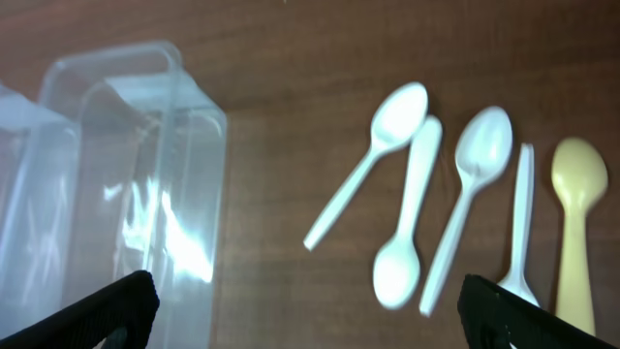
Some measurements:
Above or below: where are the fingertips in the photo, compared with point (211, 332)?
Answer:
Above.
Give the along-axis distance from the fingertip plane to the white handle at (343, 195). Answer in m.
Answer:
~0.171 metres.
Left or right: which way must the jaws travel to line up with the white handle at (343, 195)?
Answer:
Right.
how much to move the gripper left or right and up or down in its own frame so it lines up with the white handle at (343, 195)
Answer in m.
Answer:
0.031 metres right / 0.060 metres down.
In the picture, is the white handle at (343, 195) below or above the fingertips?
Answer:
Above.
